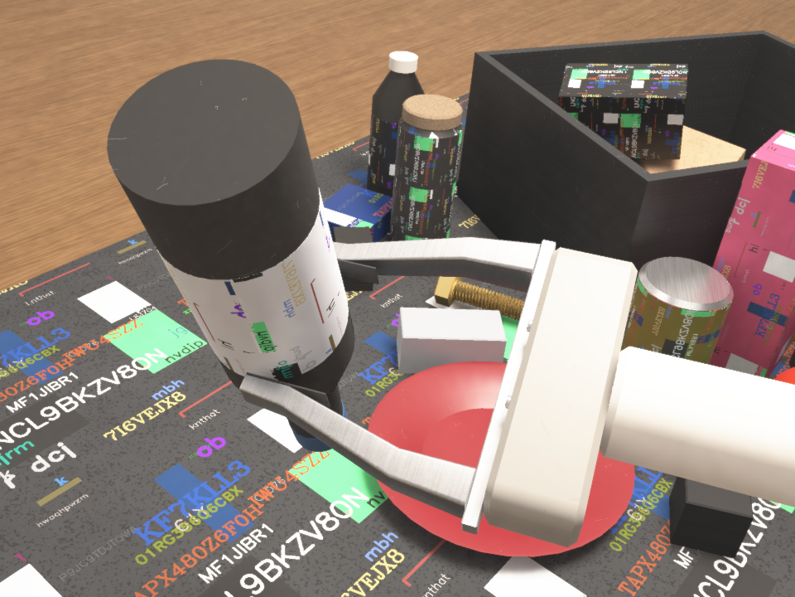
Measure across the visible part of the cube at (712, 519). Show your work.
True span ≈ 5.5 cm
Edge pixels: (669, 508), (747, 528)
Span in pixels = √((747 − 669)² + (528 − 508)²) = 81 px
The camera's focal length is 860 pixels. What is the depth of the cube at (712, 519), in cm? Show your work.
Depth = focal length × true span / span in pixels = 860 × 5.5 / 81 = 58.4 cm
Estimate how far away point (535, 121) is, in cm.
81.9
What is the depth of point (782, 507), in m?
0.638
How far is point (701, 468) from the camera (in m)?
0.307
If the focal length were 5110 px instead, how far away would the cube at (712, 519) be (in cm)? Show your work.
Depth = focal length × true span / span in pixels = 5110 × 5.5 / 81 = 347.0 cm
